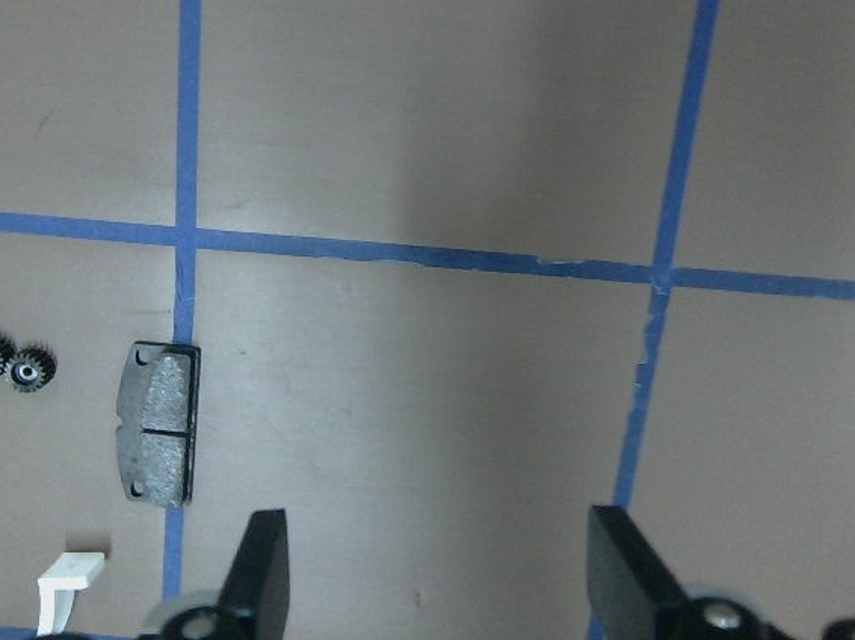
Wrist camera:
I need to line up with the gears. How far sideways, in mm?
Left: 203mm
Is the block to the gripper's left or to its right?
Left
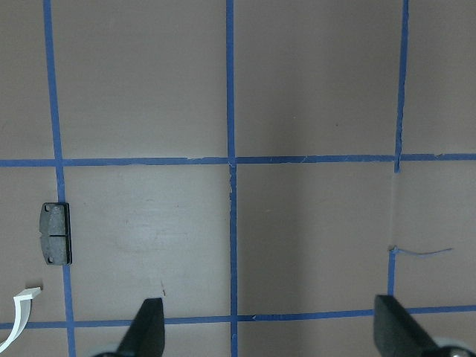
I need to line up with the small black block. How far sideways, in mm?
Left: 271mm
